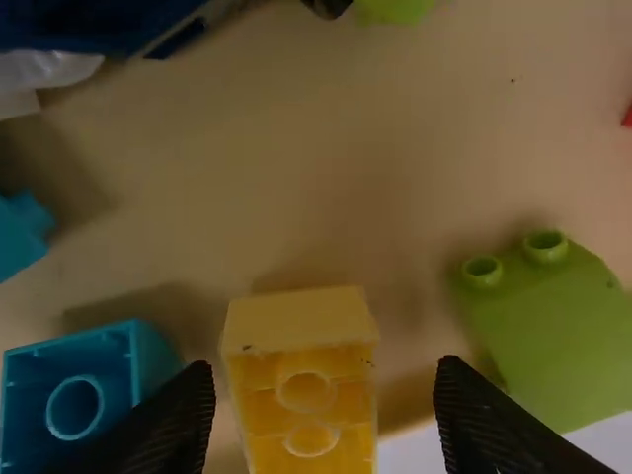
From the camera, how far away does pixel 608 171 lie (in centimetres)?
9.5

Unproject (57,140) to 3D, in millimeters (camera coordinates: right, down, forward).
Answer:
(-57, -21, 82)

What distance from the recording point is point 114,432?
0.06 metres

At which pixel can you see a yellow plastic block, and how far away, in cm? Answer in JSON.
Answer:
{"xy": [307, 394], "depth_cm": 8.8}

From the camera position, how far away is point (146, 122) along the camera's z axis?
0.268ft

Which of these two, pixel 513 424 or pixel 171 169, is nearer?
pixel 513 424

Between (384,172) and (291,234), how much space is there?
27mm

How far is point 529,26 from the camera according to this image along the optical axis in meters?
0.08

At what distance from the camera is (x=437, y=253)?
0.10 metres

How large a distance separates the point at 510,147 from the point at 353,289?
0.167 ft

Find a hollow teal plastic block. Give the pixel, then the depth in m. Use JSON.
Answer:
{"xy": [74, 405], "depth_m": 0.082}

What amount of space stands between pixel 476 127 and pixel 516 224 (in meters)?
0.03

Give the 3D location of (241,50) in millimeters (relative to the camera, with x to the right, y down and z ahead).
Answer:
(-17, -39, 78)

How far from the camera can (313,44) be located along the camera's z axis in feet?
0.26

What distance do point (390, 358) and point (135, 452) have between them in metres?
0.07

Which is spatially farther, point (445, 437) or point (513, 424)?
point (445, 437)

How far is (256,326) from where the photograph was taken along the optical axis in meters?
0.09

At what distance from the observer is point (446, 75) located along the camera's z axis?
0.271ft

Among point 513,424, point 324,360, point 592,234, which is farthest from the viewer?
point 592,234
